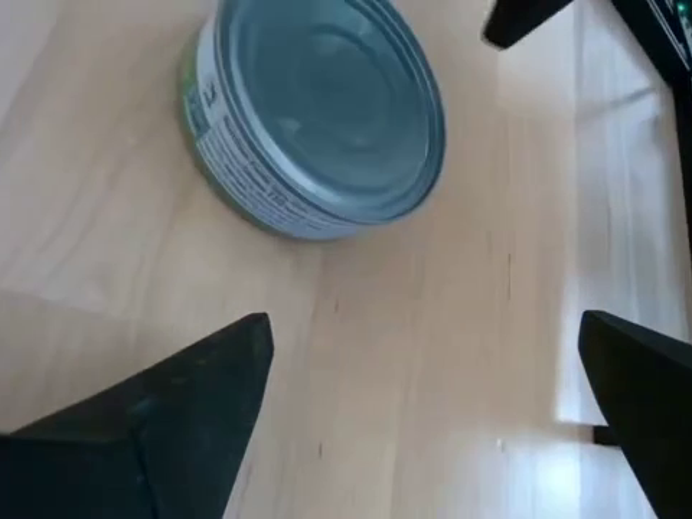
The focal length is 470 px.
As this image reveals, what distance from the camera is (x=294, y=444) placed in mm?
147

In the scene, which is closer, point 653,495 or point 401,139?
point 653,495

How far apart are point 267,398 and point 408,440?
2.47 inches

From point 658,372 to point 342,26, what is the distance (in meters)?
0.129

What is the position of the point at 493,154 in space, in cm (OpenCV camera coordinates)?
(7.9, -5.6, 24.6)

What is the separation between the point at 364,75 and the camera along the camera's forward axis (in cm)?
15.0

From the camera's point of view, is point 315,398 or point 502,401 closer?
point 315,398

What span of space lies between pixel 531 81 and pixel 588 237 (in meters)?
0.109

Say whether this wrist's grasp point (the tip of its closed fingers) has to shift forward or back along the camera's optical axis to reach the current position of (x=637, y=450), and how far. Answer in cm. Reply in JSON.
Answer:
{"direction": "back", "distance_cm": 2.6}

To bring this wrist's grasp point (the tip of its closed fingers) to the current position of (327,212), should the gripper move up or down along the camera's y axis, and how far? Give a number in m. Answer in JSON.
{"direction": "up", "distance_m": 0.032}

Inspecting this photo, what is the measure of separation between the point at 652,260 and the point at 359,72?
338 millimetres

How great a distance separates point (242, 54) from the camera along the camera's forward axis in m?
0.124

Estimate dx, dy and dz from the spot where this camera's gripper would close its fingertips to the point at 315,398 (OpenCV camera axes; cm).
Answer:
(-2.8, 2.7, 4.6)

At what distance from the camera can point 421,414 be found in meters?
0.182

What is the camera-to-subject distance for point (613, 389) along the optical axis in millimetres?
89

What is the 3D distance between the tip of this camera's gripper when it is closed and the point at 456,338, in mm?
100

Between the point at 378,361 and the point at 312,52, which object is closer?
the point at 312,52

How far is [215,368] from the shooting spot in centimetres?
8.1

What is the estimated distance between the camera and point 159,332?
129 mm

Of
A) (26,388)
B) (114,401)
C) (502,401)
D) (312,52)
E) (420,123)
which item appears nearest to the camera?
(114,401)

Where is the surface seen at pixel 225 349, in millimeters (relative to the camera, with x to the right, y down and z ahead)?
(-21, 16, 86)

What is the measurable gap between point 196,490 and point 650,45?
590 mm

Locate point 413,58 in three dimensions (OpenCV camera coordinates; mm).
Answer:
(24, -70, 163)

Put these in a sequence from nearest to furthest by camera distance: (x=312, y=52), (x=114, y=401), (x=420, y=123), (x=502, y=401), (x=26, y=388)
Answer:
1. (x=114, y=401)
2. (x=26, y=388)
3. (x=312, y=52)
4. (x=420, y=123)
5. (x=502, y=401)

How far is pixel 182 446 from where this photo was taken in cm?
7.1

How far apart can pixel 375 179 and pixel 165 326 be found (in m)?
0.072

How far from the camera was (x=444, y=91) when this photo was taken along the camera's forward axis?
228 millimetres
